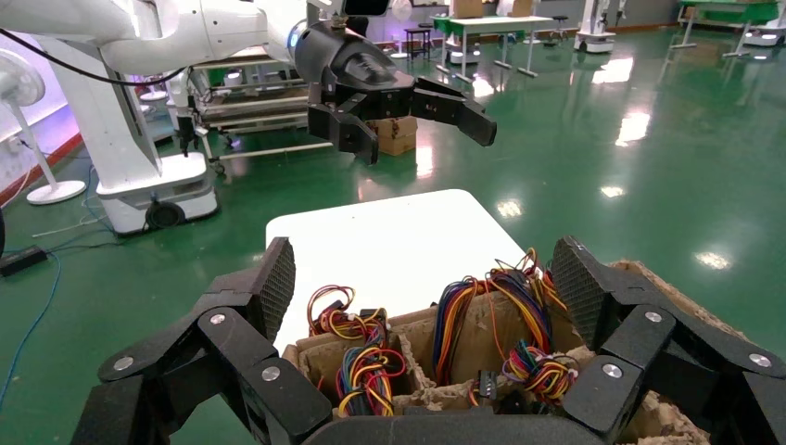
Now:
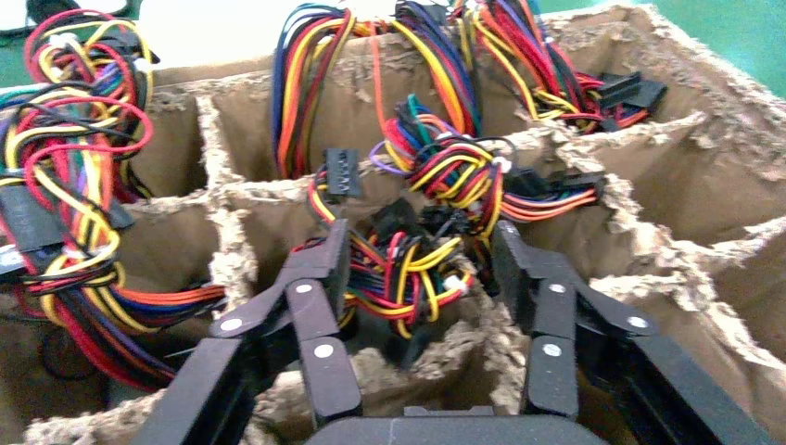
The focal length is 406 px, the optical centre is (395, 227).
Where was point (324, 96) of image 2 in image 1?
[462, 328]
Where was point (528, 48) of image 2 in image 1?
hidden
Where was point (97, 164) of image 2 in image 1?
[386, 383]
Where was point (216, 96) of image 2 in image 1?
[407, 333]
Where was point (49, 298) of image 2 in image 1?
out of view
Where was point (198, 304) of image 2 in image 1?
out of view
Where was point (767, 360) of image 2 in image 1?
out of view
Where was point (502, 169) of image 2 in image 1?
[574, 374]
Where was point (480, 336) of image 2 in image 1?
out of view
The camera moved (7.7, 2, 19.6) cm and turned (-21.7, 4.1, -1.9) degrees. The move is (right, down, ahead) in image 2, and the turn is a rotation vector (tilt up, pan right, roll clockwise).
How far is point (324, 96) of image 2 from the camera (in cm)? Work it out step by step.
Match in image 1: (462, 328)
Lens distortion: small
Corrected for the turn = (462, 328) rotated by (21.7, -4.1, 1.9) degrees = (430, 173)
Parallax in x = 430 - 324 = 106 px
Pixels from centre = 430 - 395 = 35 px
Depth = (focal length × move right - pixels from centre × move ahead) / parallax = (406 × 7.7 - 35 × 19.6) / 106 = (3126.2 - 686) / 106 = 2440.2 / 106 = 23.0 cm
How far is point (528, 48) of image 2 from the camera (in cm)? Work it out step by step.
Match in image 1: hidden, so can't triangulate
Depth ≈ 22.5 cm
